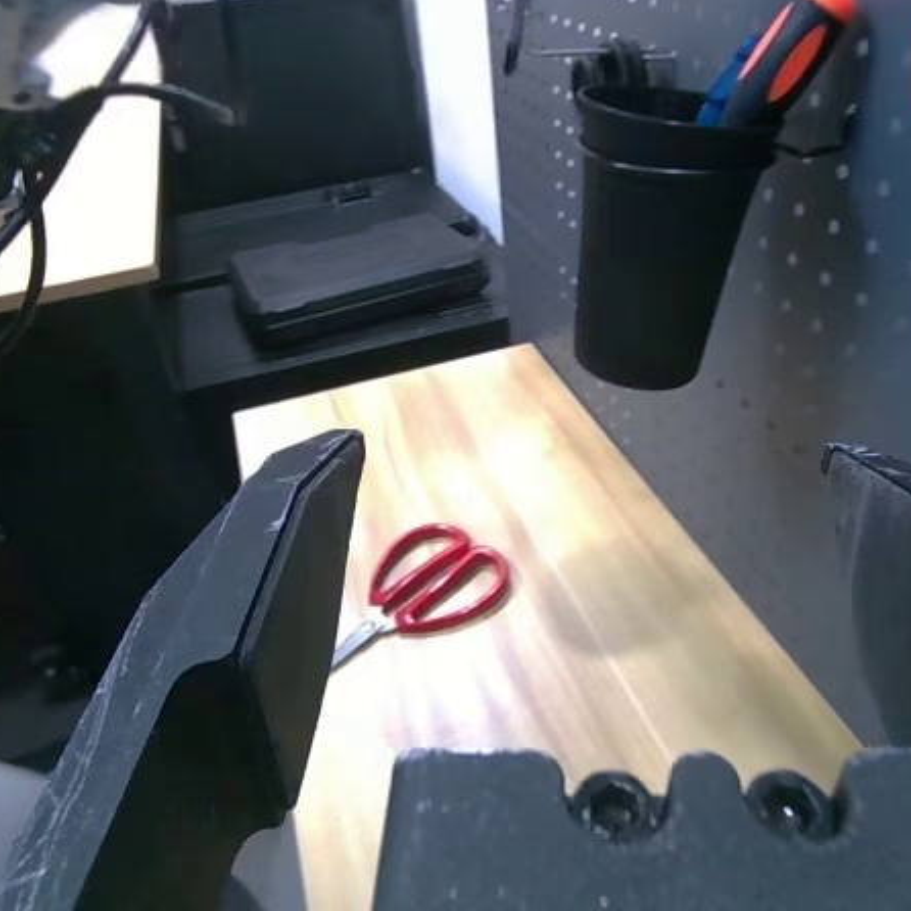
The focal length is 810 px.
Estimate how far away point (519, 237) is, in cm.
76.9
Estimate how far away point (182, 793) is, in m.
0.075
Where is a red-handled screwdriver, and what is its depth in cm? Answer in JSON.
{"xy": [797, 43], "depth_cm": 29.9}
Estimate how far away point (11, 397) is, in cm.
86.4
